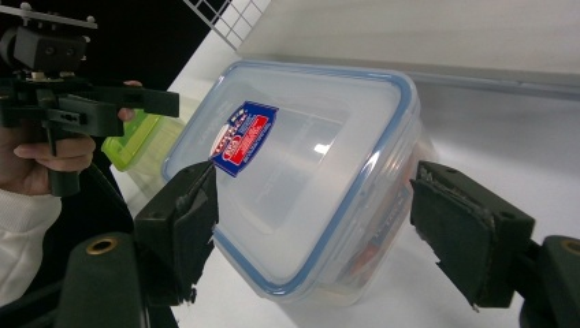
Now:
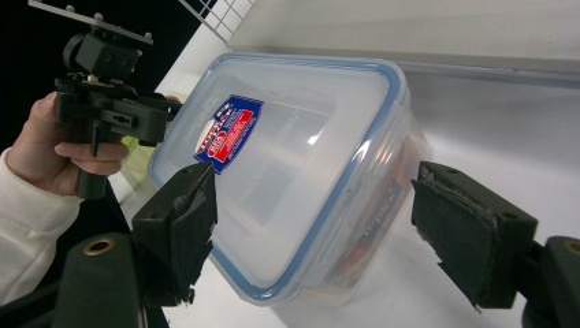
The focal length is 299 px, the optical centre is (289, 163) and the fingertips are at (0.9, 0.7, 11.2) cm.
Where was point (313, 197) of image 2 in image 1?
[328, 199]
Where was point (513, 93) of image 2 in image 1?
[517, 104]
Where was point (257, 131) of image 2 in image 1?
[272, 136]
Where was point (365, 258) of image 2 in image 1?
[375, 260]
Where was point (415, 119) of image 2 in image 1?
[424, 127]
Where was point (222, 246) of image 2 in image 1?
[238, 245]
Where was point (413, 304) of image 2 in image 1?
[420, 304]
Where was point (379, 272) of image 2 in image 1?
[387, 274]
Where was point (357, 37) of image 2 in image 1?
[367, 48]
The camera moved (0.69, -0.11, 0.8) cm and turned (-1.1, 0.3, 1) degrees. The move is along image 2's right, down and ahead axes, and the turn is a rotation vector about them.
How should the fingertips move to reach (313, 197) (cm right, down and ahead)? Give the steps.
In image 1: (328, 199)
Lens distortion: small
Corrected for the turn = (328, 199) rotated by (1.1, -0.3, -1) degrees = (327, 192)
Parallax in x = 327 - 313 = 14 px
Pixels from centre = 327 - 289 = 38 px
Depth = (focal length * move right - pixels from centre * move ahead) / parallax = (299 * 0.69 - 38 * 0.8) / 14 = (206.31 - 30.4) / 14 = 175.91 / 14 = 12.6 cm
Right of the camera = (x - centre x) * depth / focal length = (313 - 289) * 12.6 / 299 = 1.0 cm
Down from the camera = (y - centre y) * depth / focal length = (197 - 163) * 12.6 / 299 = 1.4 cm
Offset = (right, down, depth) - fingertips = (1.0, 1.4, 12.6) - (0.9, 0.7, 11.2) = (0.1, 0.7, 1.4) cm
Would closing now pinch that exact spot? maybe
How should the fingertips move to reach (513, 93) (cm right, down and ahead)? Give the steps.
In image 1: (517, 104)
Lens distortion: small
Corrected for the turn = (517, 104) rotated by (1.1, -0.3, -1) degrees = (514, 94)
Parallax in x = 514 - 513 = 1 px, too small to triangulate
Estimated depth ~ 16.4 cm
Right of the camera ~ 12.5 cm
Down from the camera ~ -3.9 cm
Offset = (right, down, depth) - fingertips = (12.5, -3.9, 16.4) - (0.9, 0.7, 11.2) = (11.6, -4.6, 5.2) cm
Would closing now pinch that exact spot? no
